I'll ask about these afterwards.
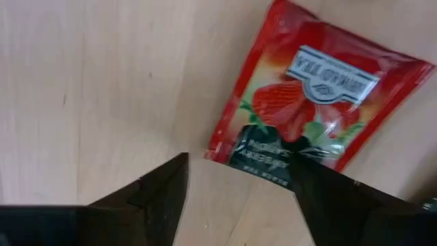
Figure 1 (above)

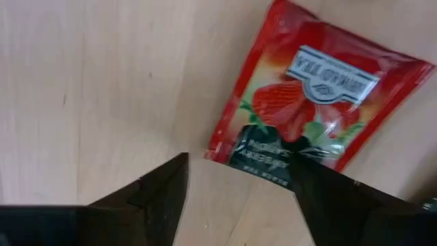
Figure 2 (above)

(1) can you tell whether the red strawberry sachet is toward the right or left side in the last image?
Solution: right
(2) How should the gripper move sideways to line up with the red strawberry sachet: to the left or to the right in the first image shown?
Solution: right
